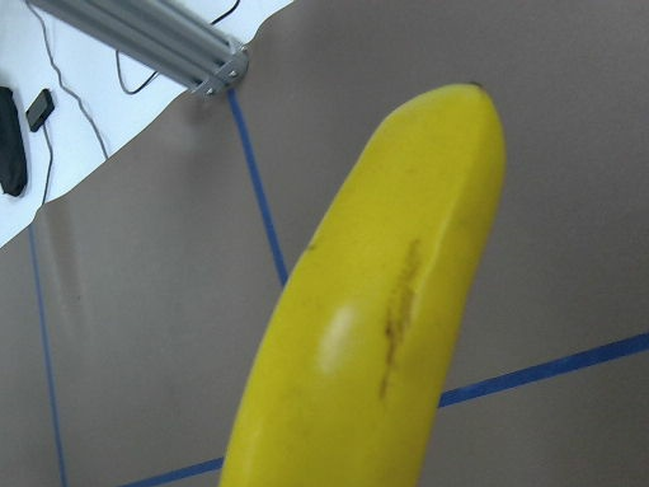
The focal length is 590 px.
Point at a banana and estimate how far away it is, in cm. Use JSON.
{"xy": [342, 390], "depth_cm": 11.5}
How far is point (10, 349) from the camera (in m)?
0.89
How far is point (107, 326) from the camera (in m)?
0.73
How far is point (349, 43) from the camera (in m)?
0.52
